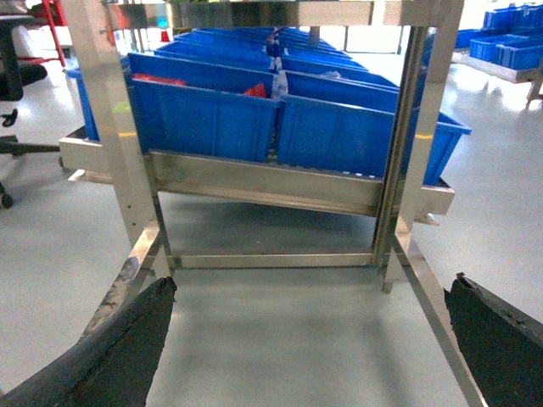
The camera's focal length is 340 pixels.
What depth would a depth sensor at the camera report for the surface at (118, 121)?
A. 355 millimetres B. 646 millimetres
B

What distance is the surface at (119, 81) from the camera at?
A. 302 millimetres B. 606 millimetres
B

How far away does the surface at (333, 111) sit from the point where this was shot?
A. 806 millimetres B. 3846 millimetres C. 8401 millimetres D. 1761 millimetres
A

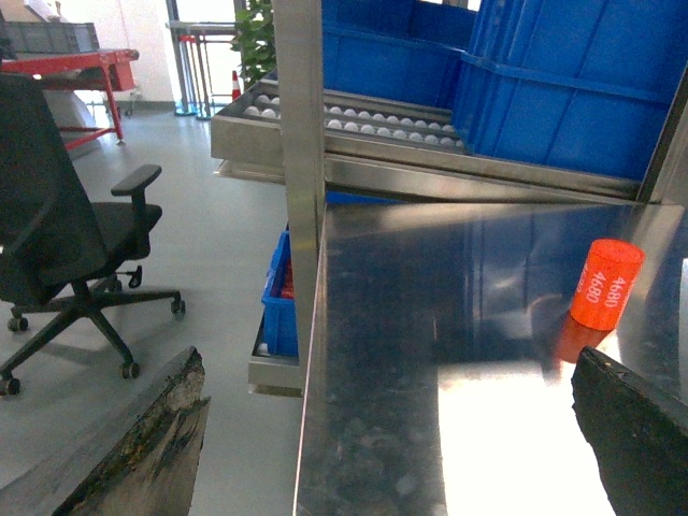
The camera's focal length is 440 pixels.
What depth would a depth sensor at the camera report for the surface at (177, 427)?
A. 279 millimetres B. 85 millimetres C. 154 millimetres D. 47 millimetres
B

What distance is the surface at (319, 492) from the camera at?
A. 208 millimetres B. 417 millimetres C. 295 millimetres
C

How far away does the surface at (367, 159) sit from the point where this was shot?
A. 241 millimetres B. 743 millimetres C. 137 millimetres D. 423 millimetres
B

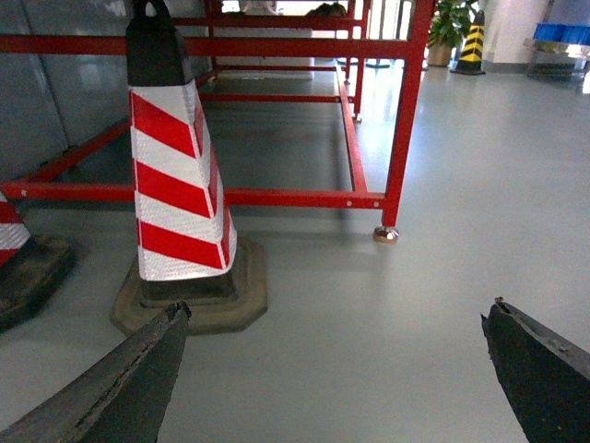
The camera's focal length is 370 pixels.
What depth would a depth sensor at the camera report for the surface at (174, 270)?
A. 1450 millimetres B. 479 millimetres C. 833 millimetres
C

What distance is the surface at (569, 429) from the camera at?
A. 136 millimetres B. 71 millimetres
B

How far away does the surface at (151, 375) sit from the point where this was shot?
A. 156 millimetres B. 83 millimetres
B

